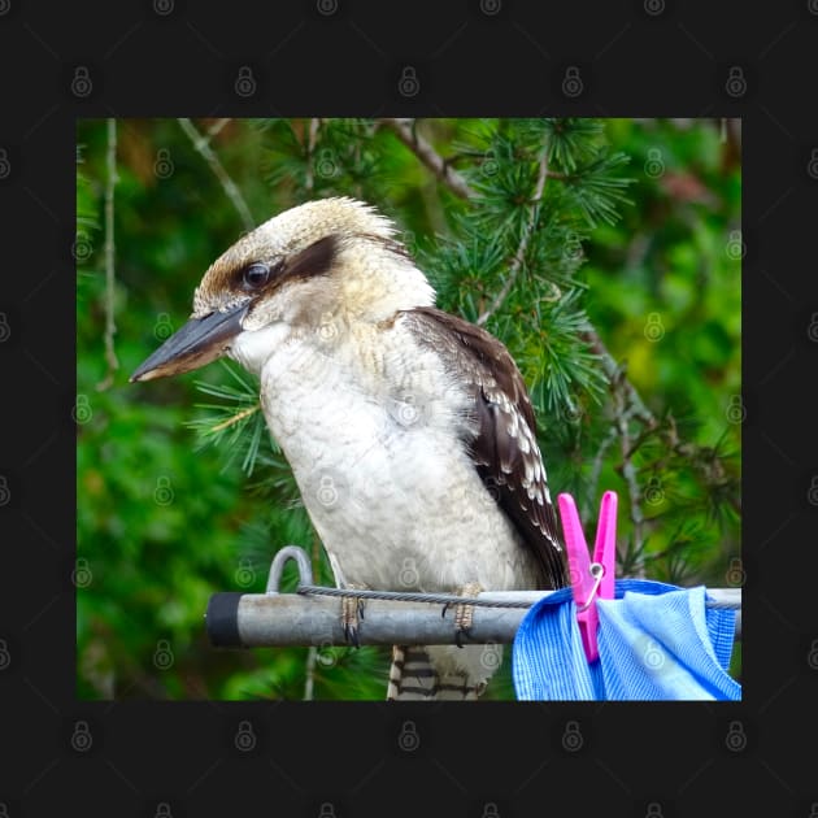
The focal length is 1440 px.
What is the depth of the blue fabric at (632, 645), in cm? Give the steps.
Edge pixels: (514, 639), (735, 639)
Physical span ≈ 27.0 cm
Span in pixels = 735 − 514 = 221 px
Depth = focal length × physical span ÷ span in pixels = 1440 × 27.0 ÷ 221 = 175.9 cm
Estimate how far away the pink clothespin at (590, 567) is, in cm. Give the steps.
Edge pixels: (610, 491), (589, 663)
Physical span ≈ 21.4 cm
Span in pixels = √((610 − 589)² + (663 − 491)²) = 173 px
Depth = focal length × physical span ÷ span in pixels = 1440 × 21.4 ÷ 173 = 178.1 cm
